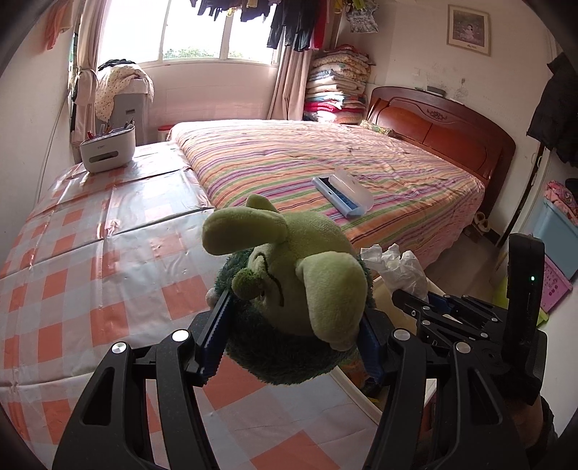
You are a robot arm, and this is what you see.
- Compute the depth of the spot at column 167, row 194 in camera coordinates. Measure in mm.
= 439
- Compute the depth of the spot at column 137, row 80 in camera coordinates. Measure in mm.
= 1181
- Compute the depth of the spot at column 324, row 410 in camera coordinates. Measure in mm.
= 160
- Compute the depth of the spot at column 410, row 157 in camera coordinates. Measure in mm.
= 1232
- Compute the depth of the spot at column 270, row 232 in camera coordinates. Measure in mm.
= 90
